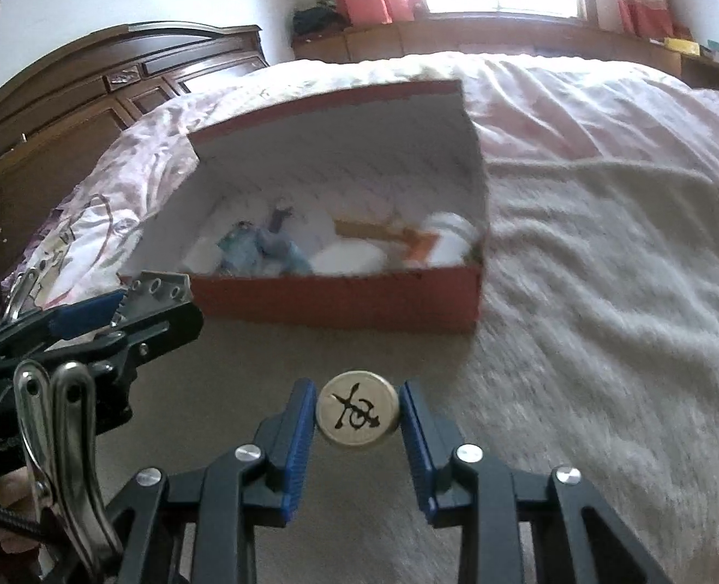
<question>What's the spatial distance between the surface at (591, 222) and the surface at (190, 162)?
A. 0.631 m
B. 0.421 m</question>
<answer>A.</answer>
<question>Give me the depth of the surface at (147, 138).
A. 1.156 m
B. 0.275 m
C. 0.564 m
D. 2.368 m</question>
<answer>C.</answer>
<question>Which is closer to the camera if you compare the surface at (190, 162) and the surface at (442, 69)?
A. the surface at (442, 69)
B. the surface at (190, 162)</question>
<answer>A.</answer>
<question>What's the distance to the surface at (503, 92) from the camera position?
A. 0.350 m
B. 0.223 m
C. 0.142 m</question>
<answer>A.</answer>
